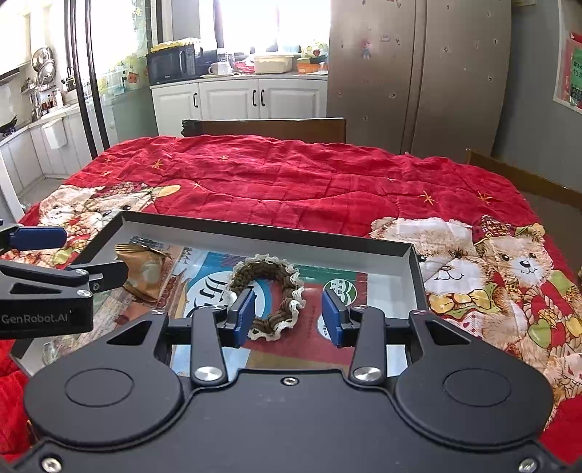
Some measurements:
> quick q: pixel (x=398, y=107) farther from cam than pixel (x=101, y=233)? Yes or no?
Yes
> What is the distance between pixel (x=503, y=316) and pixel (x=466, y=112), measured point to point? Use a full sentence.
Taking depth into account, pixel (x=503, y=316) and pixel (x=466, y=112) are 123.2 centimeters apart.
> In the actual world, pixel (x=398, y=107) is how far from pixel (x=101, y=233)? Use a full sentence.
The distance from pixel (x=398, y=107) to pixel (x=101, y=233) is 126.4 centimeters.
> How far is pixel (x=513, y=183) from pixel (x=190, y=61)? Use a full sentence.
The direct distance between pixel (x=513, y=183) and pixel (x=190, y=61) works out to 191.8 centimeters.
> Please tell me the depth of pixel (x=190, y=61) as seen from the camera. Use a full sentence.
Measured from the camera, pixel (x=190, y=61) is 152.2 centimeters away.
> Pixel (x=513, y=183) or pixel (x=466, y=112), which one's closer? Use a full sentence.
Looking at pixel (x=466, y=112) and pixel (x=513, y=183), what sits nearer the lens is pixel (x=513, y=183).
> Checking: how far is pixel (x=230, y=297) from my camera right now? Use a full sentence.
By my estimate, pixel (x=230, y=297) is 20.6 centimeters from the camera.
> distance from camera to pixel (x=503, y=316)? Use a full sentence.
The picture puts pixel (x=503, y=316) at a depth of 19.2 centimeters.
